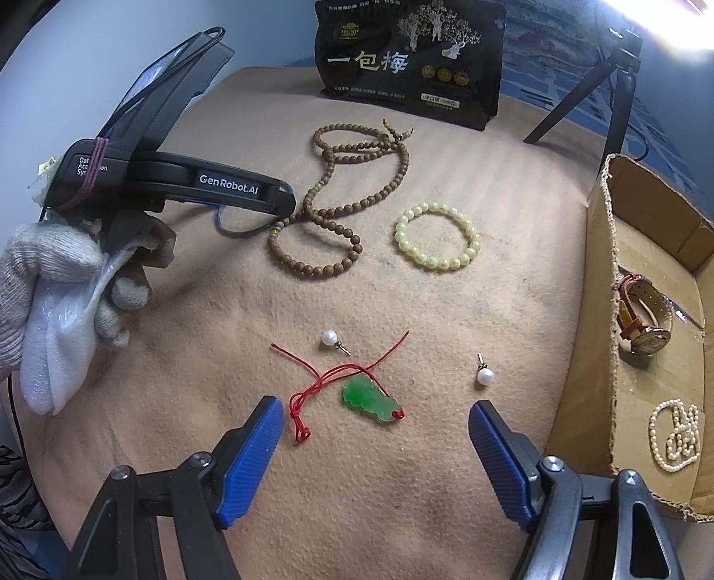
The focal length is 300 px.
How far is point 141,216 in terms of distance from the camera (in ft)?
0.43

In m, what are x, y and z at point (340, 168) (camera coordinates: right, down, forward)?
(-0.016, -0.111, 0.259)

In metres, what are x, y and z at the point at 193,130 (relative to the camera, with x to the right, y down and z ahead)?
(-0.250, -0.249, 0.366)

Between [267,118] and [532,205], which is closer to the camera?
[532,205]

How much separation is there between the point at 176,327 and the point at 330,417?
127 mm

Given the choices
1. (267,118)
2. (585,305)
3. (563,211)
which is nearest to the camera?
(585,305)

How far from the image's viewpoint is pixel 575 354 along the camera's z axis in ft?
0.46

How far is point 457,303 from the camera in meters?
0.17

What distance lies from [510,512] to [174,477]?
96mm

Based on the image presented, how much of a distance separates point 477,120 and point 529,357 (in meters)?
0.27

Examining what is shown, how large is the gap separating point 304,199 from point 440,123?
19.6 cm

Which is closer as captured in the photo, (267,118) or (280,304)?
(280,304)

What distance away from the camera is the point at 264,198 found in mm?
160

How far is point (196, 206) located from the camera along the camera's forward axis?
0.26m

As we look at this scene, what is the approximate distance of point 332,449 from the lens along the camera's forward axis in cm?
13.6

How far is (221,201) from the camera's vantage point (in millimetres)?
142

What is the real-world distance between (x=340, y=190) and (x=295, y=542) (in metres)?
0.24

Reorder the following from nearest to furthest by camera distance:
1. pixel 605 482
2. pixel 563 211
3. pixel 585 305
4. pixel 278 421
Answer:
pixel 605 482, pixel 278 421, pixel 585 305, pixel 563 211

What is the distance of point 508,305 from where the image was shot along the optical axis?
169 millimetres

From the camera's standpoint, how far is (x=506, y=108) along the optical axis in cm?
33.1

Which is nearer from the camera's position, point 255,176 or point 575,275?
point 255,176

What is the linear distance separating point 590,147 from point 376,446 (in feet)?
1.45

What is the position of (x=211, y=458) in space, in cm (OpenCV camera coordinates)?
(-4.3, 4.8, 7.0)
